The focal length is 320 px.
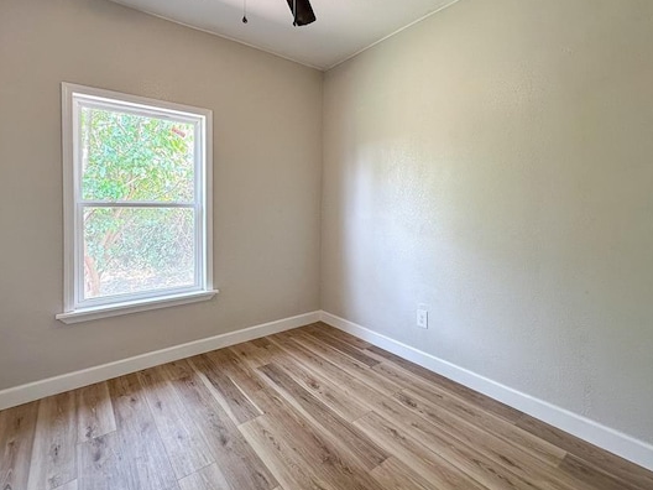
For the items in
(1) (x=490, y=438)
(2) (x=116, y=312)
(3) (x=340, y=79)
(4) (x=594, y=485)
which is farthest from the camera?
(3) (x=340, y=79)

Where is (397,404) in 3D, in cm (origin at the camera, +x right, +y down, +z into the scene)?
(43, 96, 201)

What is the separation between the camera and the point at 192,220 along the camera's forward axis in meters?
2.58

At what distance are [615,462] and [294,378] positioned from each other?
5.70 ft

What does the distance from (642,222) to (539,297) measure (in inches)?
23.1

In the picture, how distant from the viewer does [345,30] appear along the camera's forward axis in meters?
2.42

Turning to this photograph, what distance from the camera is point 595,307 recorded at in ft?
5.40

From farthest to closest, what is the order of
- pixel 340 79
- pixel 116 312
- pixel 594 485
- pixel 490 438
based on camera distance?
1. pixel 340 79
2. pixel 116 312
3. pixel 490 438
4. pixel 594 485

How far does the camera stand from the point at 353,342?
2.89 metres

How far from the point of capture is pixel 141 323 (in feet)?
7.71

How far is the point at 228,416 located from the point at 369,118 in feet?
7.95

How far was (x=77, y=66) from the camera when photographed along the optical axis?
1963 millimetres

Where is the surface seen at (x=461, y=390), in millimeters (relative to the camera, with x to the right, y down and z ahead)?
(886, 945, 2161)

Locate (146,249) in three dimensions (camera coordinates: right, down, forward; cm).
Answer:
(-134, 2, 238)

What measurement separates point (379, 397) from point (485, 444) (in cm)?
62

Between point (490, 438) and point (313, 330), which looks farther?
point (313, 330)

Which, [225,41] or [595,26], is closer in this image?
[595,26]

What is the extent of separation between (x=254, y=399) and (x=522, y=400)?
1.60m

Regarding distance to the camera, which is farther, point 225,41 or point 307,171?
point 307,171

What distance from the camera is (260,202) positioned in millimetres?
2869

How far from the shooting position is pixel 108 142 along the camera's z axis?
7.08 ft

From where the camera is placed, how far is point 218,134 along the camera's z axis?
8.40 ft

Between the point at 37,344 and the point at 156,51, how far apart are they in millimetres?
2096
